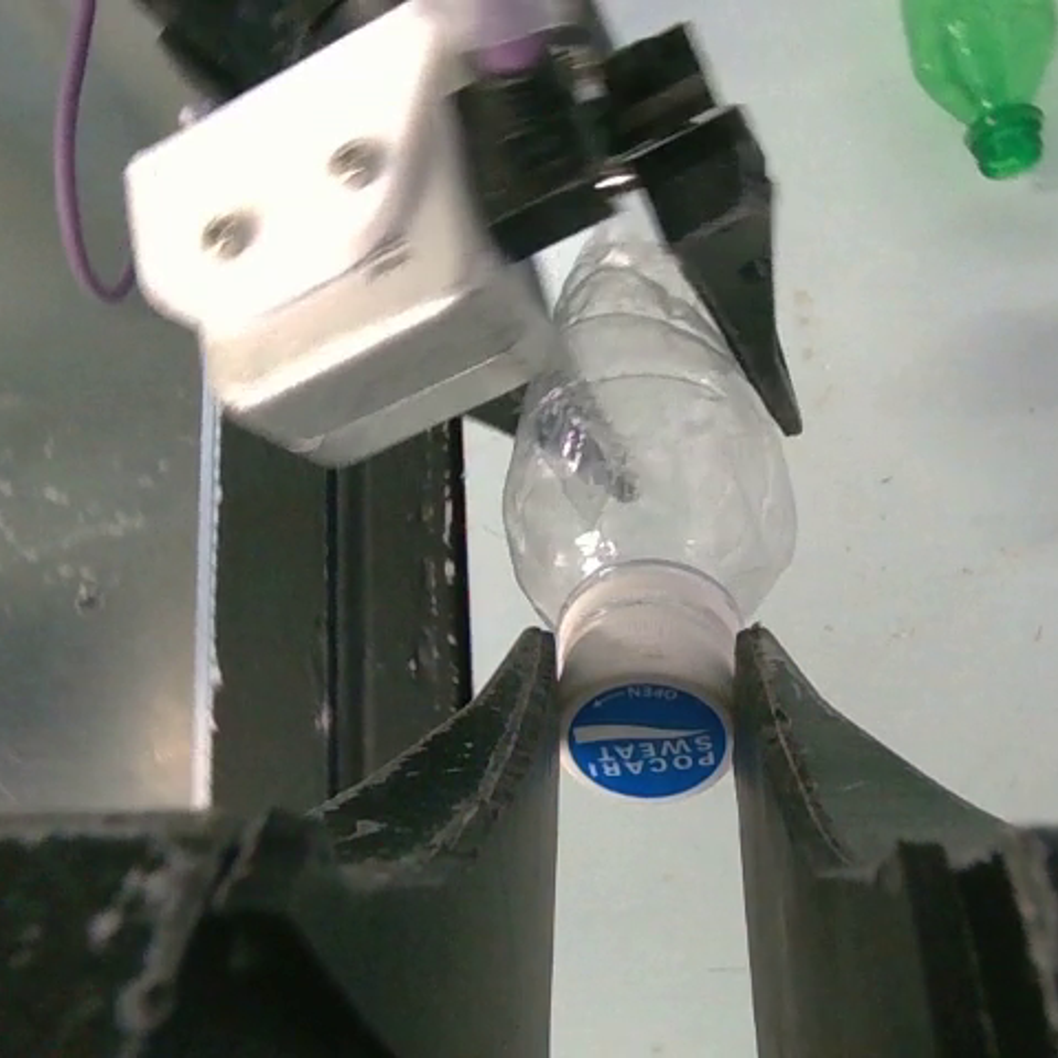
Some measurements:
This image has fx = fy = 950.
**Question:** How wide must the gripper open to fit around the small green cap at (x=1008, y=131), in inches?
**Answer:** 1.2

**Question:** Now find how far the small green cap at (x=1008, y=131) is from the green bottle at (x=981, y=42). Give it in inches.
**Answer:** 1.5

**Question:** At what distance from the camera does the green bottle at (x=981, y=42) appear, in inches?
**Answer:** 15.5

